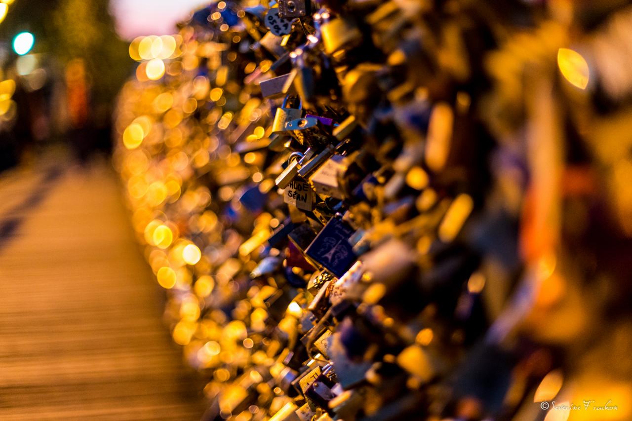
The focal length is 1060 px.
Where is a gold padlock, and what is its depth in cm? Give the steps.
Position in the image: (340, 35)
Edge pixels: (322, 36), (361, 32)
Apparent size = sqrt((361 - 322)**2 + (36 - 32)**2) = 39 px
True size ~ 3.5 cm
Depth = focal length * true size / apparent size = 1060 * 3.5 / 39 = 95.1 cm
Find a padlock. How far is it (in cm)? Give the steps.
Position in the image: (333, 247)
Edge pixels: (332, 273), (334, 216)
Apparent size = sqrt((334 - 332)**2 + (273 - 216)**2) = 57 px
True size ~ 5.6 cm
Depth = focal length * true size / apparent size = 1060 * 5.6 / 57 = 104.1 cm
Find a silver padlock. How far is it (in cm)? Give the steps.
Position in the image: (293, 168)
Edge pixels: (277, 186), (309, 148)
Apparent size = sqrt((309 - 277)**2 + (186 - 148)**2) = 50 px
True size ~ 5.4 cm
Depth = focal length * true size / apparent size = 1060 * 5.4 / 50 = 114.5 cm
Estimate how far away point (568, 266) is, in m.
0.72
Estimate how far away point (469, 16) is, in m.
0.78
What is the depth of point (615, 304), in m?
0.72
